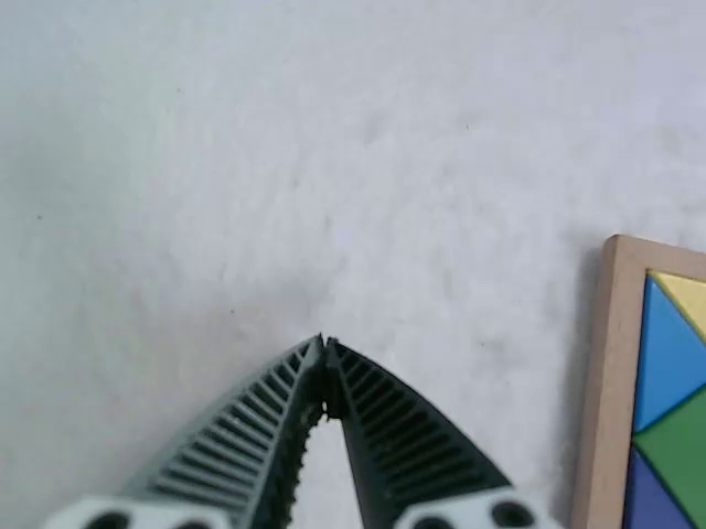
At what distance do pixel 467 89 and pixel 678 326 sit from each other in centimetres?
10.4

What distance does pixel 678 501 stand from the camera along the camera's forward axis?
0.448 feet

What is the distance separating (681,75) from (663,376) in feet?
0.37

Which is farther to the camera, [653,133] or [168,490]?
[653,133]

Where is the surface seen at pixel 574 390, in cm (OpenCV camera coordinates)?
(6.7, 3.8, 15.2)

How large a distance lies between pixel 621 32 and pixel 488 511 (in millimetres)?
188

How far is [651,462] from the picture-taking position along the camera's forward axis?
139mm

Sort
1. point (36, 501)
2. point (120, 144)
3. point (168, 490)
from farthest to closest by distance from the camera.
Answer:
point (120, 144) → point (36, 501) → point (168, 490)

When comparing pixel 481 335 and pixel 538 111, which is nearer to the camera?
pixel 481 335

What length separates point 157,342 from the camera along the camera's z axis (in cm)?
15.3

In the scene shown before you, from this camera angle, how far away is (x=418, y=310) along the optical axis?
15.7cm

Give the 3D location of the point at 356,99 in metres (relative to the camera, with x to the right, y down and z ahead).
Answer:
(0.001, -0.059, 0.178)

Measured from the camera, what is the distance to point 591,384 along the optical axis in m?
0.15

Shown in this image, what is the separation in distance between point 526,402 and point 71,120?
177 mm

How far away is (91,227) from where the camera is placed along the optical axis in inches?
6.41

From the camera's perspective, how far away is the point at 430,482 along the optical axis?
0.08m

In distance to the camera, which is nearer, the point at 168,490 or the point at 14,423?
the point at 168,490

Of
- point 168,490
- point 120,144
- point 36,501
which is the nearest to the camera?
point 168,490

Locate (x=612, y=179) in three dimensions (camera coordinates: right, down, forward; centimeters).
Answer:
(8.9, -2.9, 17.1)

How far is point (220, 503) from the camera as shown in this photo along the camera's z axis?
77 millimetres

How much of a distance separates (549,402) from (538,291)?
34 mm

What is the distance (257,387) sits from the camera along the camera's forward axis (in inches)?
4.22

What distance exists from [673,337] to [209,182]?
6.04 inches
